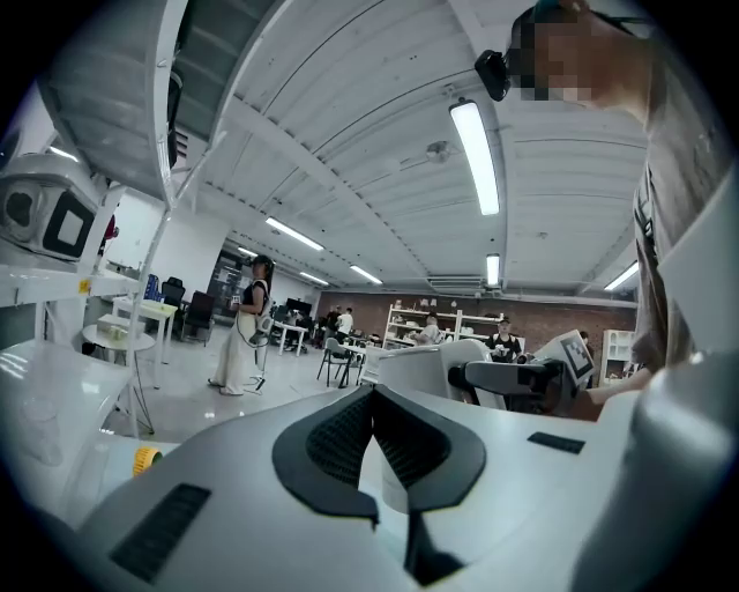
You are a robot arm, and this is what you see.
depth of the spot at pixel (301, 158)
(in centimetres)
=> 165.3 centimetres
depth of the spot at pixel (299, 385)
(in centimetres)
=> 243.7 centimetres
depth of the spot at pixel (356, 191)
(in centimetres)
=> 227.0 centimetres
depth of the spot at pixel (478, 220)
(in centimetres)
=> 223.0 centimetres
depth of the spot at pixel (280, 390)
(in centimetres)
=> 210.0 centimetres
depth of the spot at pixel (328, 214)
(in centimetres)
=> 290.7 centimetres
